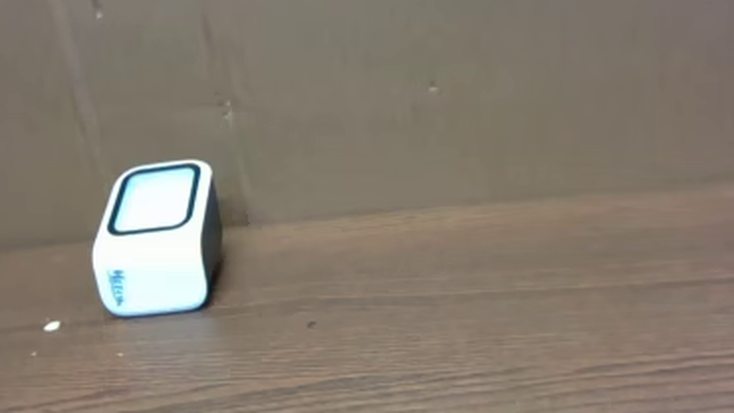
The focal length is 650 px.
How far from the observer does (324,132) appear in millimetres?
616

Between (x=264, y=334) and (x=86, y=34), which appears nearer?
(x=264, y=334)

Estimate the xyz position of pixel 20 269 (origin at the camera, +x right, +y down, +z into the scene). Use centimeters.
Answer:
(-35.1, 6.3, 62.3)

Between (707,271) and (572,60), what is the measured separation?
0.213m

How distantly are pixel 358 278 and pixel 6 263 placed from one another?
388mm

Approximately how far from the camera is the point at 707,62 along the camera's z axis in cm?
57.7

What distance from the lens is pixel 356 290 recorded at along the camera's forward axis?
50.8cm

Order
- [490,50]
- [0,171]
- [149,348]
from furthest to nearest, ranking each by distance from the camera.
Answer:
[0,171] → [490,50] → [149,348]

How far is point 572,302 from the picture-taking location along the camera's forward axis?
0.459 meters

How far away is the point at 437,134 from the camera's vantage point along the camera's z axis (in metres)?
0.612

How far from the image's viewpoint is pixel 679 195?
0.597m

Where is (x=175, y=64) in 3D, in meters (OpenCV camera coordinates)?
(-0.180, -0.132, 0.599)

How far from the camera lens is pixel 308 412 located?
1.247 feet

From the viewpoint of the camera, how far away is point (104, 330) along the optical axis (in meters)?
0.496

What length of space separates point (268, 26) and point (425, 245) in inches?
9.44

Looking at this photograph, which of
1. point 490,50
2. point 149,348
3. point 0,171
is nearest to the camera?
point 149,348

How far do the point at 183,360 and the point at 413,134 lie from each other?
0.299m

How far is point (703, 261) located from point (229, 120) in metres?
0.419

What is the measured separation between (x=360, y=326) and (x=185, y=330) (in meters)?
0.137

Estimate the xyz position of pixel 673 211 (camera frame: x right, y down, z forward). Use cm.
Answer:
(26.1, 0.5, 57.0)

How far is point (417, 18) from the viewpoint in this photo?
57.4 cm

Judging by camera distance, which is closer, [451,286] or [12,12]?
[451,286]

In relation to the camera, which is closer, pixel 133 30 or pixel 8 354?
pixel 8 354
